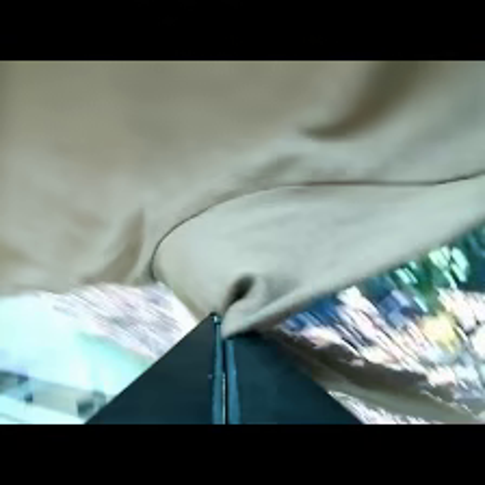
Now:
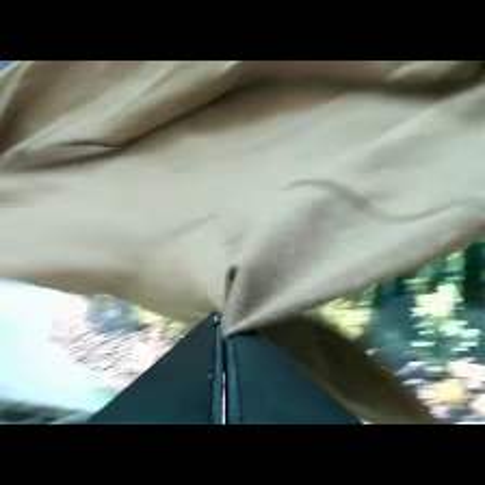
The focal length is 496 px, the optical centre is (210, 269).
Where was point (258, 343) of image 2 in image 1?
on the gripper
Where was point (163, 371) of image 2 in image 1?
on the gripper
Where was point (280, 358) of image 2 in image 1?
on the gripper
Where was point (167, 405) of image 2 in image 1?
on the gripper
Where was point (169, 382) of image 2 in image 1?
on the gripper
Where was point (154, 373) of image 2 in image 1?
on the gripper
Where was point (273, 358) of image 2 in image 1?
on the gripper
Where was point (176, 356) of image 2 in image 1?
on the gripper
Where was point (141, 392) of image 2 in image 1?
on the gripper
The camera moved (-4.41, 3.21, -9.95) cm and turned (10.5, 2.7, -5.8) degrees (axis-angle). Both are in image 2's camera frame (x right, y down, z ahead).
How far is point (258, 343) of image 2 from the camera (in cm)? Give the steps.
Match in image 1: it moves with the camera, so can't triangulate
Depth: about 13.8 cm
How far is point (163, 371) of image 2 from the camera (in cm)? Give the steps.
Match in image 1: it moves with the camera, so can't triangulate
Depth: about 12.0 cm
